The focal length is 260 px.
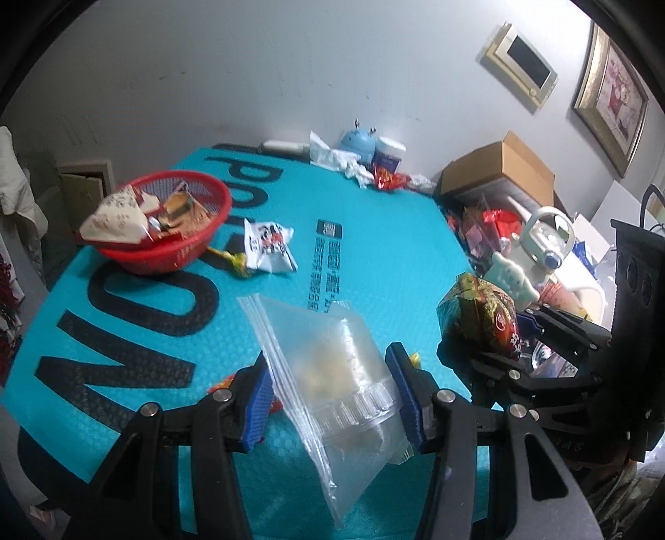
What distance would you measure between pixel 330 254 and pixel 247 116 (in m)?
0.469

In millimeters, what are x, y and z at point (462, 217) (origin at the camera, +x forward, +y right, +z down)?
(569, 331, -162)

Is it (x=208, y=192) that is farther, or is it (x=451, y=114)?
(x=451, y=114)

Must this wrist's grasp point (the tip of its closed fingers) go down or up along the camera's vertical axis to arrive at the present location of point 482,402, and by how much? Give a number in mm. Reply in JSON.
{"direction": "down", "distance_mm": 29}

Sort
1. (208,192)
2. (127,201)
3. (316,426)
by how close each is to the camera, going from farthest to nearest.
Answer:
(208,192) > (127,201) > (316,426)

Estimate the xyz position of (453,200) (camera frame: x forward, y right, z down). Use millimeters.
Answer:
(603, 326, -215)

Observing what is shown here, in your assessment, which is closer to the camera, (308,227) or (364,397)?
(364,397)

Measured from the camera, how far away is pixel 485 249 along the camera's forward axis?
1.466ft

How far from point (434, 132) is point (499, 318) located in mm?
622

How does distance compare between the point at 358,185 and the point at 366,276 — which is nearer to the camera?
the point at 366,276

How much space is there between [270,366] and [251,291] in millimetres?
181

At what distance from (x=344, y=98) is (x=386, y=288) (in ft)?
1.574

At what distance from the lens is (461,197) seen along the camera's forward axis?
57.5 cm

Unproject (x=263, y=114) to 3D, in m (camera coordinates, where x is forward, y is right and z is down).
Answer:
(0.518, -0.167, -0.415)

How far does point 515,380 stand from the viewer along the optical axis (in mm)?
92

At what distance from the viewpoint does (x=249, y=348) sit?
0.710ft

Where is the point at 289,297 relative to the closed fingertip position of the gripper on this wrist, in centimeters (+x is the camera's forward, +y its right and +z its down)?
(13.8, -4.4, -1.8)

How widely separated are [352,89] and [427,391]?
634 millimetres

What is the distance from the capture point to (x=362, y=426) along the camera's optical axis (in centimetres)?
8.1

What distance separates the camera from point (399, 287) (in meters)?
0.328

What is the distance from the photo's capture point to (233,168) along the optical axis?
0.437 metres

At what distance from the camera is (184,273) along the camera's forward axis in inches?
9.82

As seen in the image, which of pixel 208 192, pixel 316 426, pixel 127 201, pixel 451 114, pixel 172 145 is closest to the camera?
pixel 316 426

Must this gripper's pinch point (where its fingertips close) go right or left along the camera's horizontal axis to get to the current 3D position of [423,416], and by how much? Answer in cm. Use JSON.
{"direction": "right", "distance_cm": 3.0}

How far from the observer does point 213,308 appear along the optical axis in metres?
0.233

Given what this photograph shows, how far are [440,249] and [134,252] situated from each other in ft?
1.453

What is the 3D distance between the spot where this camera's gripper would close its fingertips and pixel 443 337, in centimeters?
6.4
